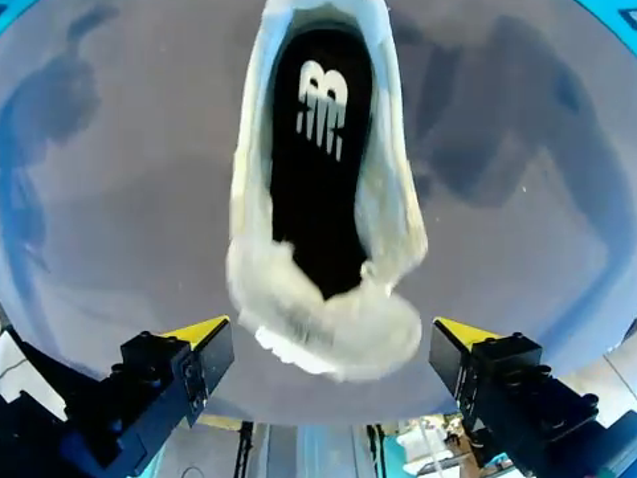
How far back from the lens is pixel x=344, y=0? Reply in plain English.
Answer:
Maybe 7.3 cm.
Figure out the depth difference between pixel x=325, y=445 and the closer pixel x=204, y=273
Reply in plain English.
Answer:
Pixel x=325, y=445 sits 32.2 cm further back.
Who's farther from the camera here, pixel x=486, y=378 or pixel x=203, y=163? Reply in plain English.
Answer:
I think pixel x=203, y=163.
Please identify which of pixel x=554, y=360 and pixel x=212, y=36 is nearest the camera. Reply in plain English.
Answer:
That would be pixel x=212, y=36.
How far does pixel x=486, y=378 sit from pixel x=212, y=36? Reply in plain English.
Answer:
They're about 25.4 cm apart.
